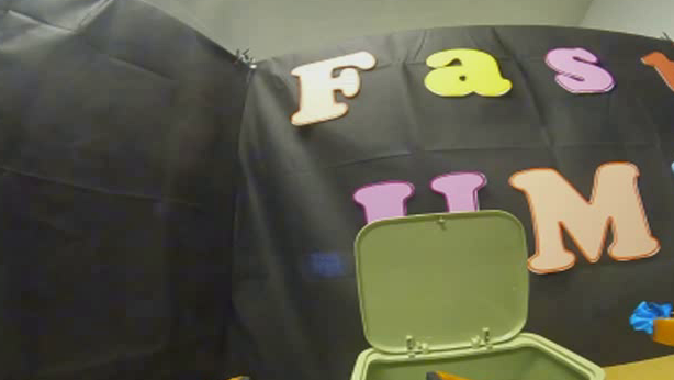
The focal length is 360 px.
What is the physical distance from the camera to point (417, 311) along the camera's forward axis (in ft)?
1.19

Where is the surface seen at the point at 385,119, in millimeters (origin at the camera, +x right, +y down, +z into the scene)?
(135, -229, 951)

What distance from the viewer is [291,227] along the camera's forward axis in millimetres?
944

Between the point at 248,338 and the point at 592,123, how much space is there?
1.17 metres

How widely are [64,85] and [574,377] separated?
3.097 feet

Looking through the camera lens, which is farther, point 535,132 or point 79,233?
point 535,132

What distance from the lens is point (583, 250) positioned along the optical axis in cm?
63.5

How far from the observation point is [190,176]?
84.0 cm

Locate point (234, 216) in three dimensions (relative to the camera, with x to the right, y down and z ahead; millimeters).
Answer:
(-298, 83, 971)

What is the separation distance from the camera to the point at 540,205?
2.310ft

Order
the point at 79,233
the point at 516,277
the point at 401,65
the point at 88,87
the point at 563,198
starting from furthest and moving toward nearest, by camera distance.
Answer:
the point at 401,65, the point at 563,198, the point at 88,87, the point at 79,233, the point at 516,277

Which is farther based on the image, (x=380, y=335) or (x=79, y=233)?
(x=79, y=233)

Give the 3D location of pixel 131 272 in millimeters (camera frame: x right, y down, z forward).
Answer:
(-412, 172, 584)

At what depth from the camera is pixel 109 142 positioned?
2.002 feet

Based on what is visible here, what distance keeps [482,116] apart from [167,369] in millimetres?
1029

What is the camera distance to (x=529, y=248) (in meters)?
0.69

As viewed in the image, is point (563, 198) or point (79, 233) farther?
point (563, 198)

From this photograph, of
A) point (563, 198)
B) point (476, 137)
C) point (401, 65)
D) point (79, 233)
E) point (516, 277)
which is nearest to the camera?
point (516, 277)

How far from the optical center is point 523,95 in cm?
83.7

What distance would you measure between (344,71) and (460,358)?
1.02 meters

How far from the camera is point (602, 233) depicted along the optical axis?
2.054 ft

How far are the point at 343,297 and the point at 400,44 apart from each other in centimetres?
92.8

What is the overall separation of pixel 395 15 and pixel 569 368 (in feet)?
5.37
